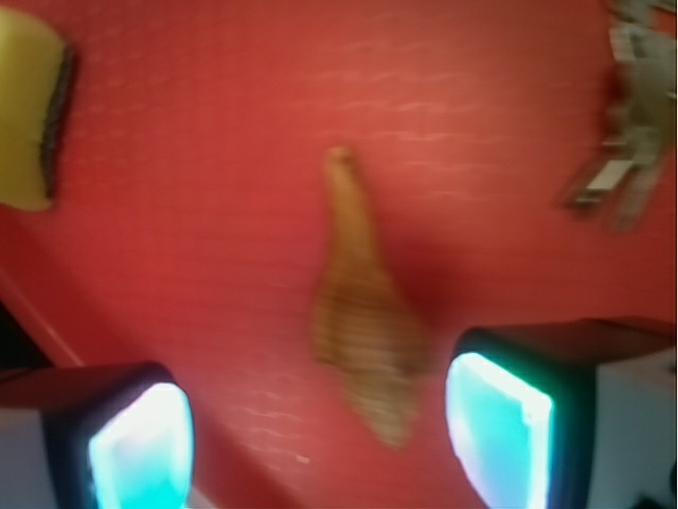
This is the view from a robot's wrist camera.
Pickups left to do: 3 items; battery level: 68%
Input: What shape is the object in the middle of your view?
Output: Long and tapered, with a wider middle
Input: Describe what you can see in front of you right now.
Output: A brownish, shell-like object lies on a red textured surface between my two gripper fingers, whose tips glow cyan. Part of a yellow, sponge-like object is at the upper left, and a grey, metallic-looking object is at the upper right. The picture is a little blurry.
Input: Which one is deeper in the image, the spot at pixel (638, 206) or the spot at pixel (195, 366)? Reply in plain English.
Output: The spot at pixel (195, 366) is more distant.
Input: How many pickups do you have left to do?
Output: 3 items
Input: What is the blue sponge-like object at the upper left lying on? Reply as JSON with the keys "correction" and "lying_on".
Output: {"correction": "The sponge-like object at the upper left is yellow, not blue.", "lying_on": "a red textured surface"}
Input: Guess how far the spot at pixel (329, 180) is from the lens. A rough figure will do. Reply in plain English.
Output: It's about 102 millimeters away.
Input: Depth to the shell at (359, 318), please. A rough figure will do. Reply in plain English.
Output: Looks like 88 millimeters.
